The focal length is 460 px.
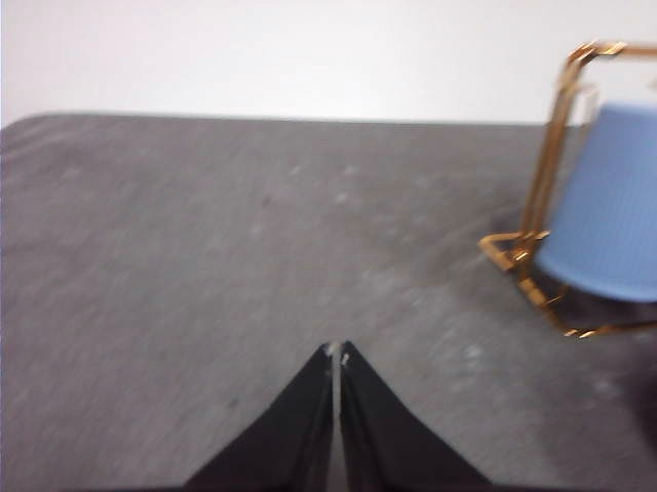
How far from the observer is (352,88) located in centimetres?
67.1

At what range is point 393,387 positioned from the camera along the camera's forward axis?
0.271 m

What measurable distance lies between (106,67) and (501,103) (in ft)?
1.843

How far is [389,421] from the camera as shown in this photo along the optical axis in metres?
0.083

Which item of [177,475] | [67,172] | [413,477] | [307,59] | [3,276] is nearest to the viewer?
[413,477]

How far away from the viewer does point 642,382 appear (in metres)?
0.284

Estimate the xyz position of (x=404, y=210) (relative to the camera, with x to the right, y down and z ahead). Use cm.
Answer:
(6.8, -3.6, 46.0)

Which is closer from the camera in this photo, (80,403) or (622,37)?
(80,403)

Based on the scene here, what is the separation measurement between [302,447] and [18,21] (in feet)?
2.354

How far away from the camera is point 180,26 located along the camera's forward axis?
1.997 ft

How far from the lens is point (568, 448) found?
0.799ft

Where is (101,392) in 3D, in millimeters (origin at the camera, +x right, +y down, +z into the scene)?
(-130, 80, 258)

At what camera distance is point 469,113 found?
708mm

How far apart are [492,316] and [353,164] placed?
0.920 feet

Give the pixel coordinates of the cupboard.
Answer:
[548, 183]

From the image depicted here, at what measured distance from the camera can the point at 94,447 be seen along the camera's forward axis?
0.230 meters

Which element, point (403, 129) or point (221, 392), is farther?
point (403, 129)

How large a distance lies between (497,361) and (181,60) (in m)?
0.560
